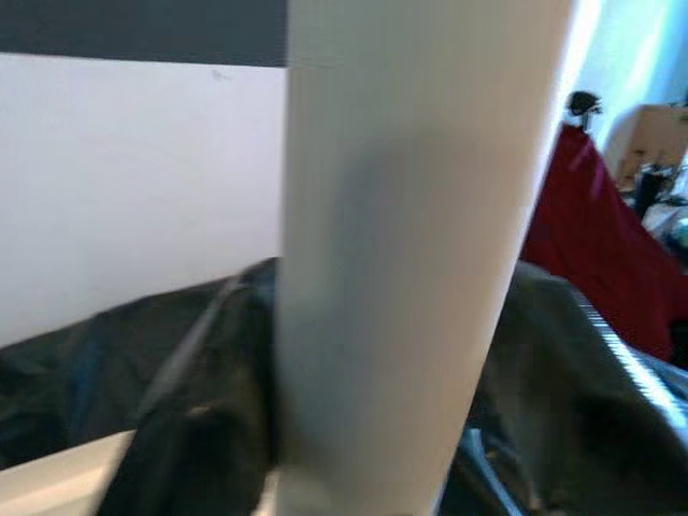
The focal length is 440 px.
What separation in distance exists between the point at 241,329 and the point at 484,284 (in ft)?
0.114

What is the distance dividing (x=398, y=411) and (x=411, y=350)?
1.1 cm

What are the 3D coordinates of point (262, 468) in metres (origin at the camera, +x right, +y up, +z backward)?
(-0.012, -0.029, -0.061)

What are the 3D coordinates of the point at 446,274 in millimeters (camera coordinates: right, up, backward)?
(13, -2, -58)

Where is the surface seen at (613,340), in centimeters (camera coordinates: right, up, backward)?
(3.7, -1.2, -6.2)

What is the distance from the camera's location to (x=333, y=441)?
0.222 ft

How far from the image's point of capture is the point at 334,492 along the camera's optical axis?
0.238 feet

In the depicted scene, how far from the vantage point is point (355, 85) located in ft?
0.180

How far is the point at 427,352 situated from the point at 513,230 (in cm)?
2.1

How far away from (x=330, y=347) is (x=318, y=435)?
1.6 centimetres

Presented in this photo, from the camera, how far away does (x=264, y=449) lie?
2.48 inches

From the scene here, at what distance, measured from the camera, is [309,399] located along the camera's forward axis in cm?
6.6

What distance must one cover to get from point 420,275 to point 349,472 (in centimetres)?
3.6

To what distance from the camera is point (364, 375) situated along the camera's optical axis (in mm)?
62

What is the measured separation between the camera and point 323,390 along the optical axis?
0.064 metres

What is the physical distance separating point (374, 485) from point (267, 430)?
0.83 inches

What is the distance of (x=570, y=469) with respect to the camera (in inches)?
2.41

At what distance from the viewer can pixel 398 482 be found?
0.072 metres
